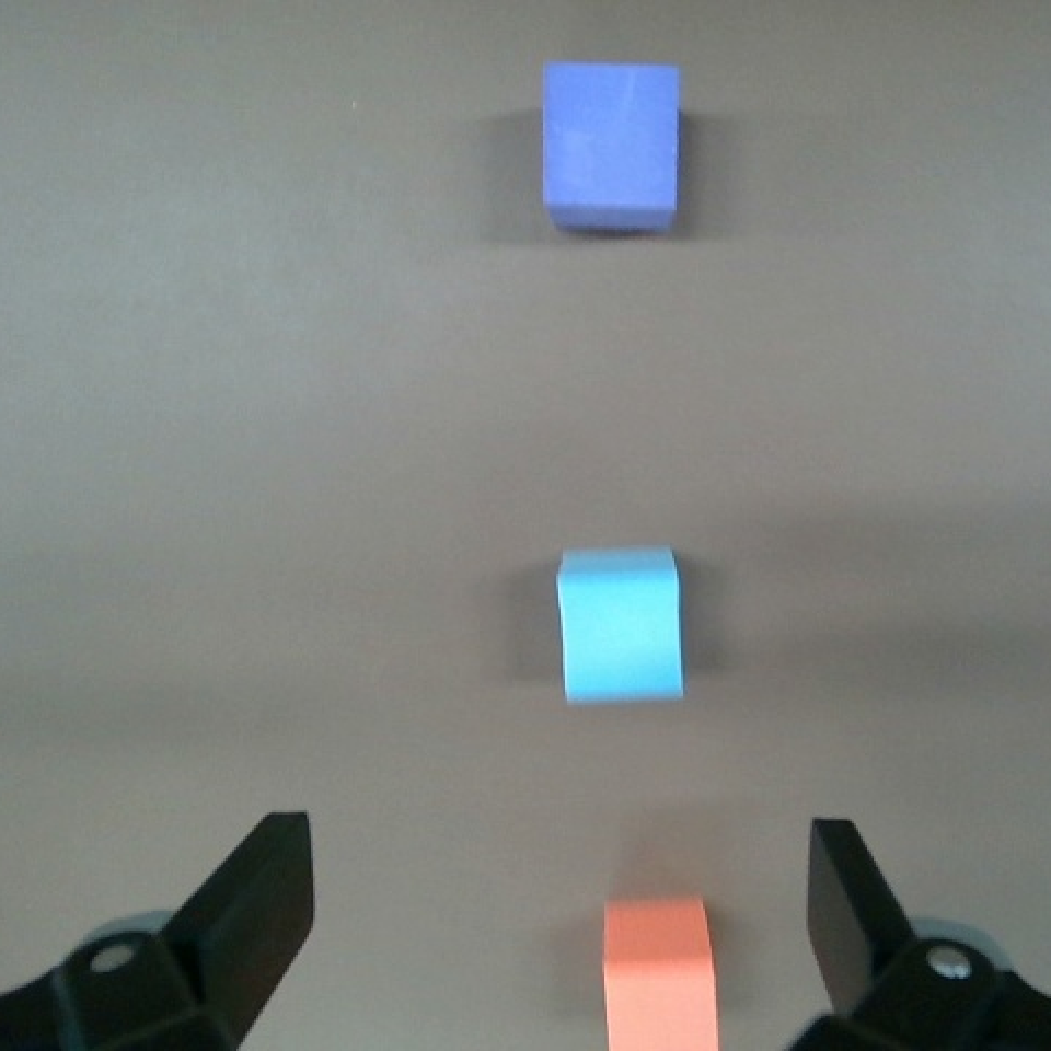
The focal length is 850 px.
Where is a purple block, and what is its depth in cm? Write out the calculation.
Location: (614, 143)
Endpoints: (544, 147), (679, 147)
Span in the image = 679 - 544 = 135 px
Actual span ≈ 6.1 cm
Depth = focal length × actual span / span in the image = 850 × 6.1 / 135 = 38.4 cm
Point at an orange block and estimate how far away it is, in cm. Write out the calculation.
Location: (657, 968)
Endpoints: (603, 978), (714, 973)
Span in the image = √((714 - 603)² + (978 - 973)²) = 111 px
Actual span ≈ 6.1 cm
Depth = focal length × actual span / span in the image = 850 × 6.1 / 111 = 46.7 cm
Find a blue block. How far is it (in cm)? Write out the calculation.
Location: (620, 625)
Endpoints: (559, 628), (684, 621)
Span in the image = √((684 - 559)² + (628 - 621)²) = 125 px
Actual span ≈ 6.1 cm
Depth = focal length × actual span / span in the image = 850 × 6.1 / 125 = 41.5 cm
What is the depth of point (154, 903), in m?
0.51
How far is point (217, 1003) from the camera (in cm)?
11.6
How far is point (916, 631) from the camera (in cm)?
48.3
